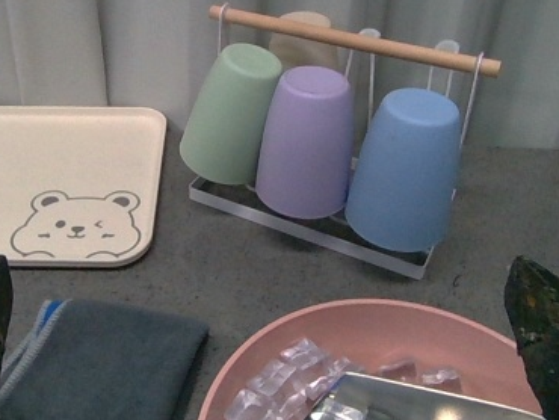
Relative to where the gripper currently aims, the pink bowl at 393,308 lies ten centimetres right and nineteen centimetres down.
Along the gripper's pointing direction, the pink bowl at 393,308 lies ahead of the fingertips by seventeen centimetres.
